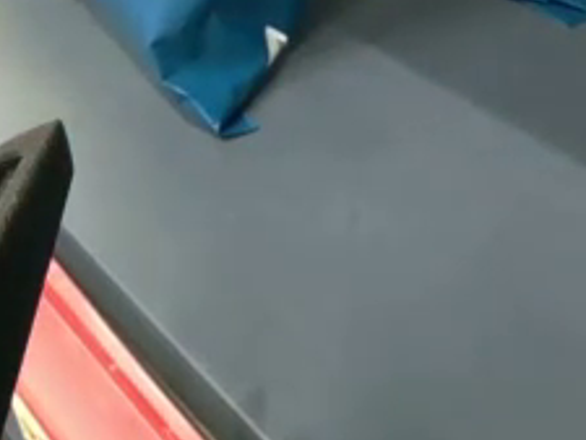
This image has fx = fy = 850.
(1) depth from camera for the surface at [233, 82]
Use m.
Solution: 0.277m
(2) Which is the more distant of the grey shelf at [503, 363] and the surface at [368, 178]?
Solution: the surface at [368, 178]
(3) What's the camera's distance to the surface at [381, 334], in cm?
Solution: 21.8cm
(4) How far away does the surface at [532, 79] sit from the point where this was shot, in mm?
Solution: 301mm
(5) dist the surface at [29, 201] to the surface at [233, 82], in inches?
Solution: 6.8in
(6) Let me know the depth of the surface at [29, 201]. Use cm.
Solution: 10.9cm
